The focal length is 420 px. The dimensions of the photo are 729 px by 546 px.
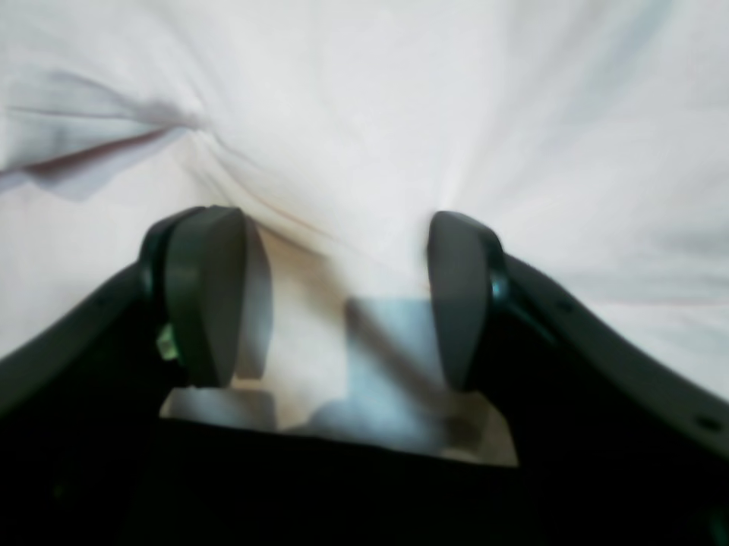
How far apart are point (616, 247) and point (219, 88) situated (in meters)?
0.133

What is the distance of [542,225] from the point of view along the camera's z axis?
0.442 feet

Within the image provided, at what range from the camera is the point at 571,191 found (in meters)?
0.134

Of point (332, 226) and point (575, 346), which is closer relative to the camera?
point (575, 346)

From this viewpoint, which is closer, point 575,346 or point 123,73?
point 575,346

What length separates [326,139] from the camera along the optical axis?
0.436 ft

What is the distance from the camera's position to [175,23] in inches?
4.94

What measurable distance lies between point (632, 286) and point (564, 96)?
62 millimetres

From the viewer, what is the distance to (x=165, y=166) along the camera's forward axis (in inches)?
5.37

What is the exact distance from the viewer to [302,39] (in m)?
0.130

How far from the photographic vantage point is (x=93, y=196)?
0.138 metres

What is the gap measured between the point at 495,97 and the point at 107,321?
0.401 feet

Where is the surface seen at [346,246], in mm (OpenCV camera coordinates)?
(-6, -9, 134)

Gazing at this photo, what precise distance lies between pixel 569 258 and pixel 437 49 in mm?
76

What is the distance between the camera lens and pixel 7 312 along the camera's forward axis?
139 mm

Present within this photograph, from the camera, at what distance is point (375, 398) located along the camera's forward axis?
13.8 cm

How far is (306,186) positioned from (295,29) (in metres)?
0.049

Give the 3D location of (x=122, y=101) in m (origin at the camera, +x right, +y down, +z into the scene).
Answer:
(-0.077, -0.055, 0.127)

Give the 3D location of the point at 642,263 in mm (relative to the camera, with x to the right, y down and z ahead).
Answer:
(84, -3, 133)

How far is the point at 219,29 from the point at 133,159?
2.02 inches
